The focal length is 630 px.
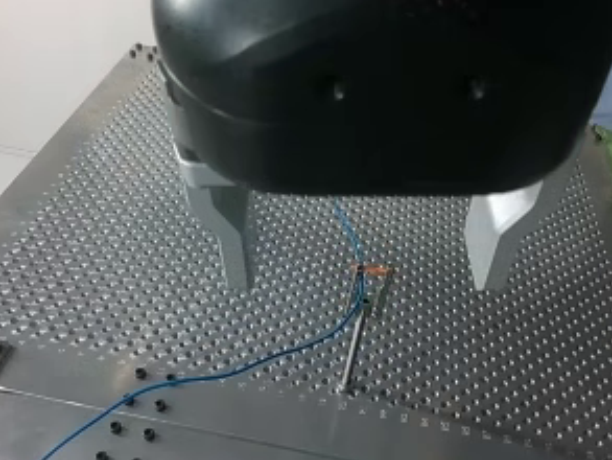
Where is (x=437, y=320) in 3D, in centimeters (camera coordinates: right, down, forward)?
(14.7, 10.2, 70.5)

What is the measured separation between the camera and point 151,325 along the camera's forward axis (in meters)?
0.661

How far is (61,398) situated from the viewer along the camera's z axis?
585 mm

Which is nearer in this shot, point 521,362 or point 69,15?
point 521,362

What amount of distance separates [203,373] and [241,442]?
3.32 inches

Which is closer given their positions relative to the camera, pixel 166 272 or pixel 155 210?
pixel 166 272

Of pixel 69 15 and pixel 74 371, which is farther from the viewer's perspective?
pixel 69 15

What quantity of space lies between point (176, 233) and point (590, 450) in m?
0.506

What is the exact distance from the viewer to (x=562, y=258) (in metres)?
0.813

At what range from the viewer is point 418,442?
1.925ft

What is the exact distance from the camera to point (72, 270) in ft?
2.321

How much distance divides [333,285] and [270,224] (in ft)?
0.414

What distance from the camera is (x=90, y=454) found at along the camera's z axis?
0.545 meters

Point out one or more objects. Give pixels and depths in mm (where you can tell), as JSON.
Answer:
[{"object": "cable", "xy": [264, 360]}, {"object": "clip post", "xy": [351, 358], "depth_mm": 599}]

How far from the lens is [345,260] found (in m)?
0.766

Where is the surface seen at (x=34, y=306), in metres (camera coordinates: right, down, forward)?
(-0.282, 0.079, 0.664)

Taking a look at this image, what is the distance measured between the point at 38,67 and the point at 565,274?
1488 mm

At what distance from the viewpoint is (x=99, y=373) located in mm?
609
